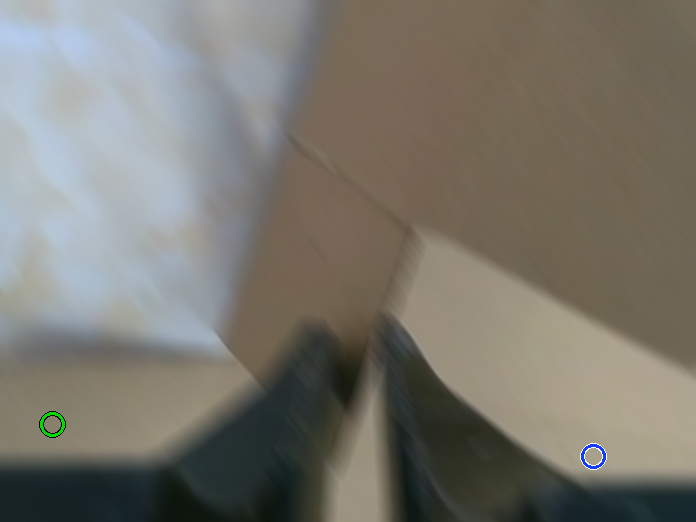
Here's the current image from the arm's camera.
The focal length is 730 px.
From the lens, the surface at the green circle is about 0.179 m away.
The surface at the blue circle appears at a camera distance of 0.242 m.
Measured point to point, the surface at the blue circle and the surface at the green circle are 0.169 m apart.
